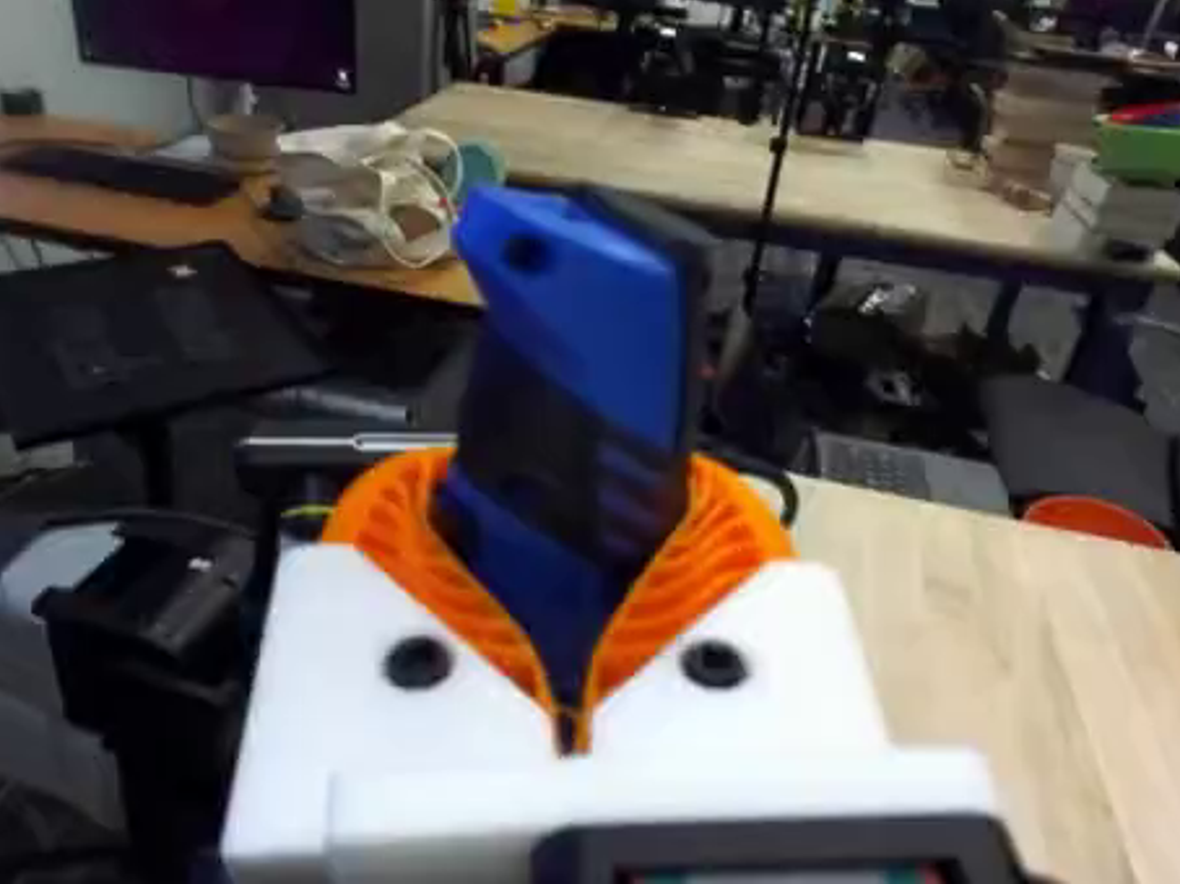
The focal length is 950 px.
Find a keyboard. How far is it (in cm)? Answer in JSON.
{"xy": [146, 178], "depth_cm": 164.8}
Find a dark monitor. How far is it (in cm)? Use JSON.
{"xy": [237, 14], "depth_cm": 172.6}
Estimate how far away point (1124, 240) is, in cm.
214.1
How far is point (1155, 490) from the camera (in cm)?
159.0
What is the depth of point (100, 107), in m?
2.431
